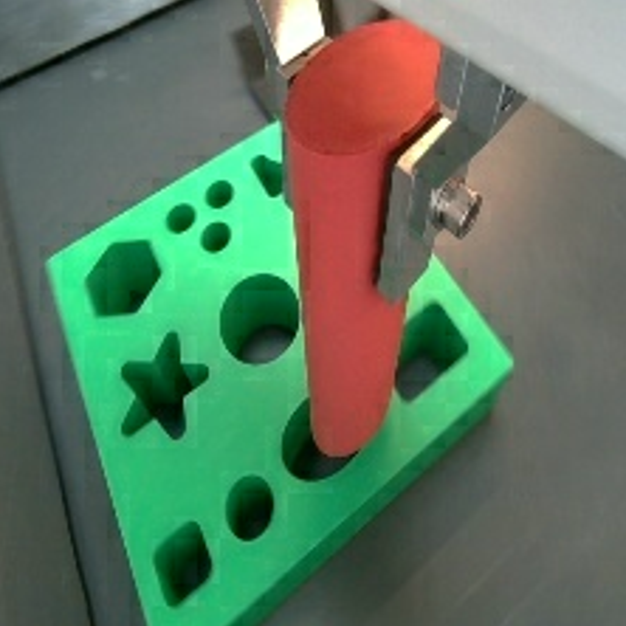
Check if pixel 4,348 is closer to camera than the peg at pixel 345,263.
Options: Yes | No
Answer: No
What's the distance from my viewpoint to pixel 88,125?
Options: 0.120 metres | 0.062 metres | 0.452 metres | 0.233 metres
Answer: 0.452 metres
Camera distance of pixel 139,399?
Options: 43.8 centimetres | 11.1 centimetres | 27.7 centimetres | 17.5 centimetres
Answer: 27.7 centimetres
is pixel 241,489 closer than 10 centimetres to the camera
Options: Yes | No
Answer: No
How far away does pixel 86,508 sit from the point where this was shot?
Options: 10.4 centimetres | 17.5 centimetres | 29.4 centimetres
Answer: 29.4 centimetres
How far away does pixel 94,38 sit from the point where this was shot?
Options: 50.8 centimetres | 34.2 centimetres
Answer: 50.8 centimetres
